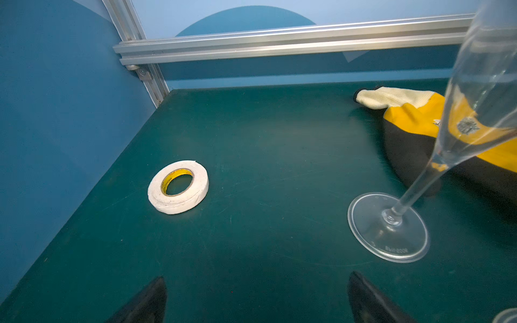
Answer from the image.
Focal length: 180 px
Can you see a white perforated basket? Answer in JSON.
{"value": false}
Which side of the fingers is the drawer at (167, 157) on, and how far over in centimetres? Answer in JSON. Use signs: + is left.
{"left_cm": null}
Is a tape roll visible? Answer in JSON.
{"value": true}
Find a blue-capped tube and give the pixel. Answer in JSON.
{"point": null}
